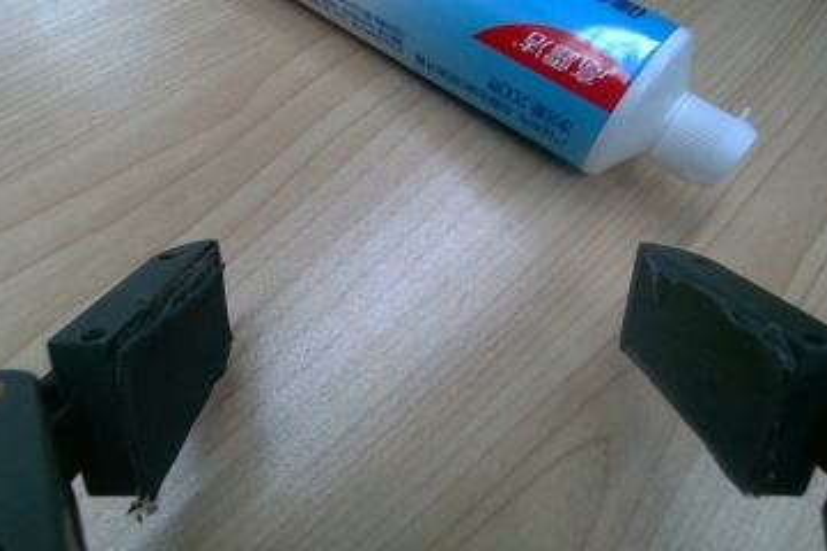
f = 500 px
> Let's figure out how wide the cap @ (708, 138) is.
roughly 1.8 cm
